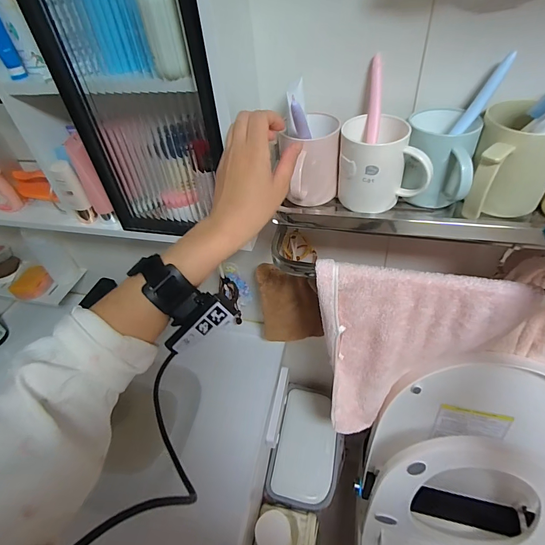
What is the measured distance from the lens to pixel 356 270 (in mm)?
445

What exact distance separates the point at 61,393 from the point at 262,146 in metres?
0.264

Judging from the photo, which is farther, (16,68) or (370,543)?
(370,543)

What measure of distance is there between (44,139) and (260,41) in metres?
0.358

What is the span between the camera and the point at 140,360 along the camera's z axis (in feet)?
1.022

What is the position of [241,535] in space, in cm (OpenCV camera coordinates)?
(-5.2, 41.7, 60.0)

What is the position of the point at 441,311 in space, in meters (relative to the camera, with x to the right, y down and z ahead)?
(0.223, 0.048, 0.465)

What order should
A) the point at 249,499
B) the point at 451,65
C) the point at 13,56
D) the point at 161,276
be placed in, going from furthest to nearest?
1. the point at 249,499
2. the point at 13,56
3. the point at 451,65
4. the point at 161,276

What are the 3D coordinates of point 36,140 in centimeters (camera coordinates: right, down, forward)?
(-35.6, -20.0, 48.3)

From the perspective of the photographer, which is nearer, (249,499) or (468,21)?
(468,21)

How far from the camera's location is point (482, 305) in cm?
43.1

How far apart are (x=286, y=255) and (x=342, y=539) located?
1039mm

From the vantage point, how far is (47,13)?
332 millimetres

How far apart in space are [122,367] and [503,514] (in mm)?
981

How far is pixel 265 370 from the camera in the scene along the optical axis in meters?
0.774

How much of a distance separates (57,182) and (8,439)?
1.296ft

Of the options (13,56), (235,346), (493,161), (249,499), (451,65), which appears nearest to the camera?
(493,161)

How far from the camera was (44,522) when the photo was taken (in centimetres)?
22.5

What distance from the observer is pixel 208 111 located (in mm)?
363

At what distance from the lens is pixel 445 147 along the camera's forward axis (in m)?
0.377

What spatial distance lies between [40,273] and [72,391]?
67.4cm

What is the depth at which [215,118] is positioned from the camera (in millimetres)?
366

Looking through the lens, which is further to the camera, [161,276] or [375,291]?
[375,291]
